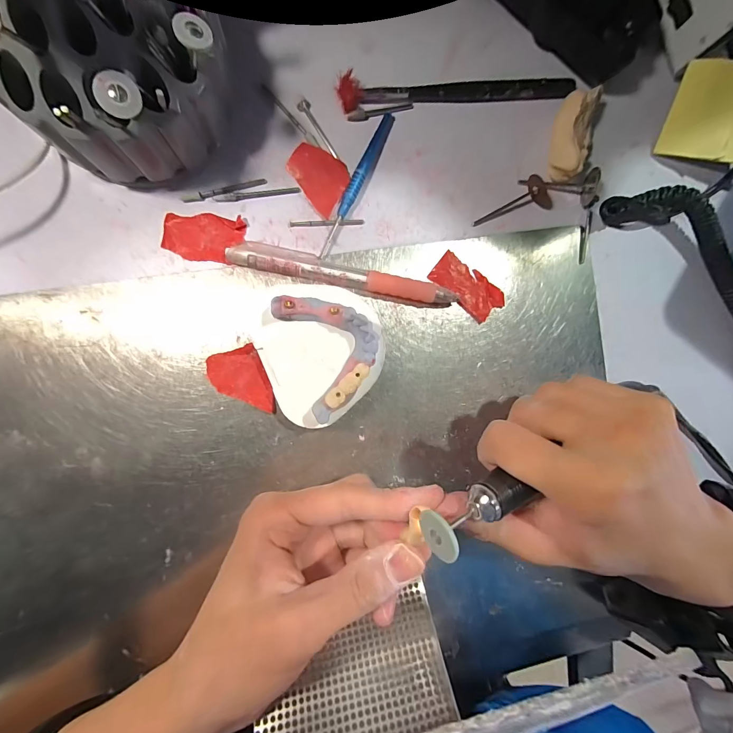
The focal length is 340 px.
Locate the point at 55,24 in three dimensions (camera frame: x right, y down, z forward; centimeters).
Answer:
(-11.2, -12.3, 12.1)

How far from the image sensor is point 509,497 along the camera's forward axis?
0.141 m

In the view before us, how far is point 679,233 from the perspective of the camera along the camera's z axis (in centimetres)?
23.5

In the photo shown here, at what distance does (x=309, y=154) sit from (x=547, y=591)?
315 mm

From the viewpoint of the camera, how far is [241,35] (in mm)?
191

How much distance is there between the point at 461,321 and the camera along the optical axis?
0.212m

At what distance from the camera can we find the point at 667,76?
0.224 m

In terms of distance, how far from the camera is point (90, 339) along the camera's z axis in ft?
0.609

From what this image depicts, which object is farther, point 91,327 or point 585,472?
point 91,327

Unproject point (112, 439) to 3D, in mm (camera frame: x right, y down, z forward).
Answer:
(-141, 40, 187)

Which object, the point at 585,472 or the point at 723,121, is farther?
the point at 723,121

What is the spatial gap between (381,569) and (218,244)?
188mm

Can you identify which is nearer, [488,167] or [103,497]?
[103,497]

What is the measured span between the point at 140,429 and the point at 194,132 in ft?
0.515

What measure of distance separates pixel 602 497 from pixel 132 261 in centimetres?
25.3

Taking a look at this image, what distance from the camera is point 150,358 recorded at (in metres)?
0.190

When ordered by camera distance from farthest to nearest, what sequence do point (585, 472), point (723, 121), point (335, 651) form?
point (723, 121) → point (335, 651) → point (585, 472)

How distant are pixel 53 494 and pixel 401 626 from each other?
0.203 meters

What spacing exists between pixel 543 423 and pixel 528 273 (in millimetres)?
106

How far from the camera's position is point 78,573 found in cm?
18.5

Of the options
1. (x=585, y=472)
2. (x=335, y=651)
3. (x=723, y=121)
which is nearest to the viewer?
(x=585, y=472)

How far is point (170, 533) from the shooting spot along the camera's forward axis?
0.627ft

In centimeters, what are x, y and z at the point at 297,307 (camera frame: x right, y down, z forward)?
(-3.6, -3.1, 17.7)
